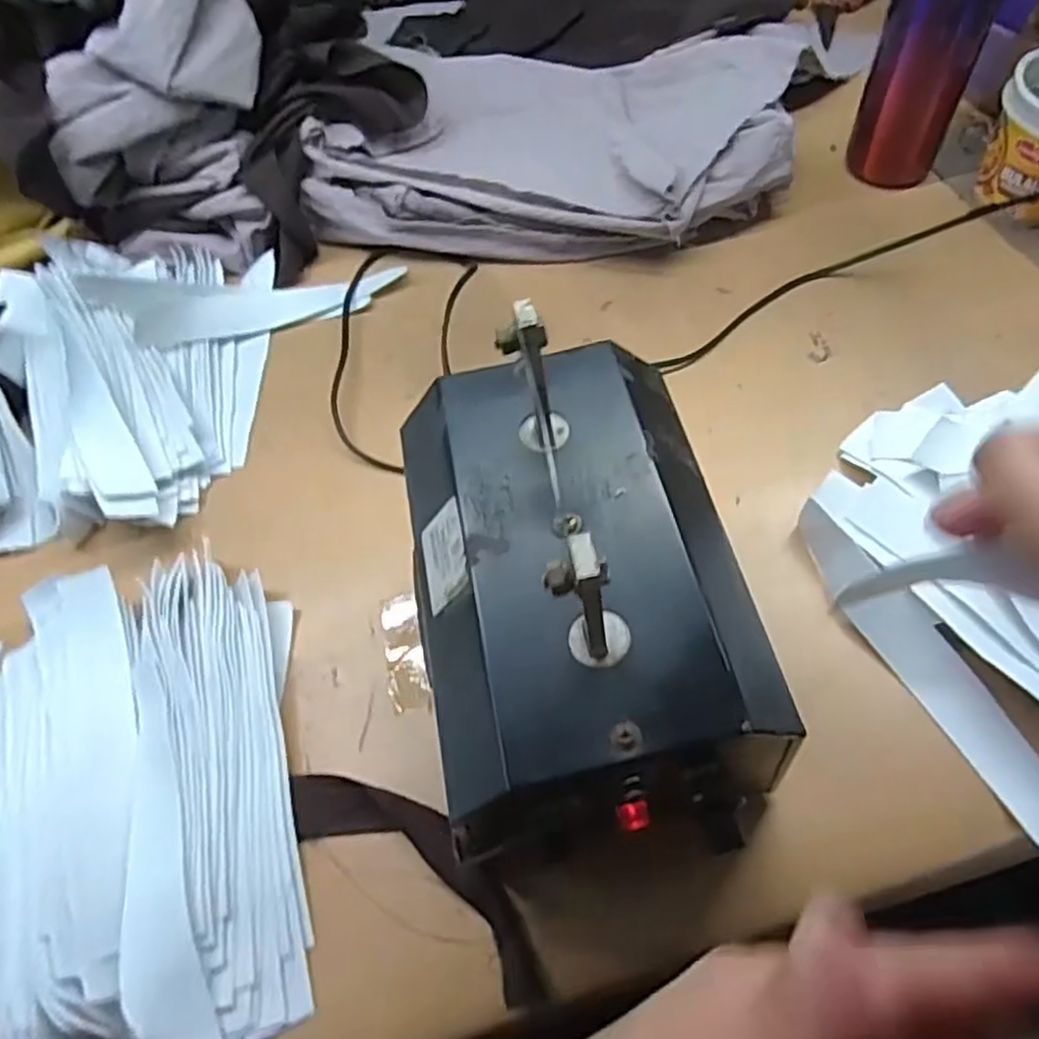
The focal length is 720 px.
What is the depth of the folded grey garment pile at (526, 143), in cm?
62.3
